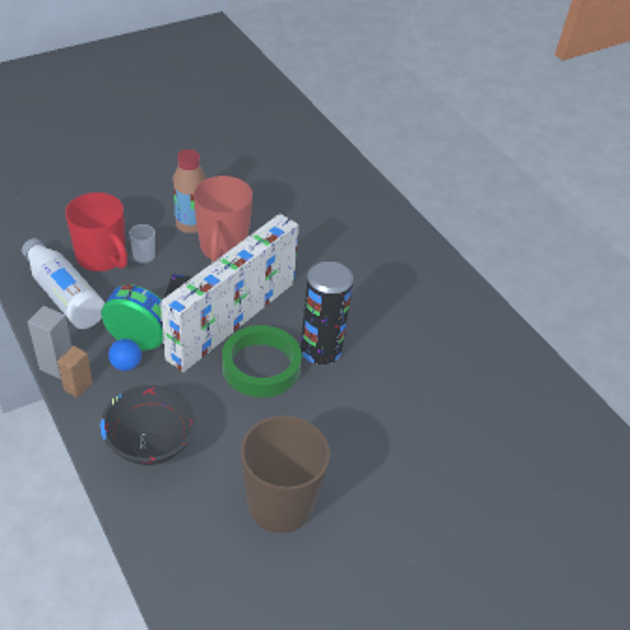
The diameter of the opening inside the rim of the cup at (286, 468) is 84 mm.
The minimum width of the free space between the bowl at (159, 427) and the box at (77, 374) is 66 mm.
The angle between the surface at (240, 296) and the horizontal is 90 deg.
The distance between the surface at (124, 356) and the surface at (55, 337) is 86 mm.
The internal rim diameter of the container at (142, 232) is 31 mm.
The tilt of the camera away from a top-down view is 44 deg.
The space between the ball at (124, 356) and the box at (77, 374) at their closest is 29 mm.
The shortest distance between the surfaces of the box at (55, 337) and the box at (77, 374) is 15 mm.
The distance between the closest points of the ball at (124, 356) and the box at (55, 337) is 44 mm.
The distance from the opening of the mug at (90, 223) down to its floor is 70 mm.
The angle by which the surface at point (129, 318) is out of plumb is 0 deg.
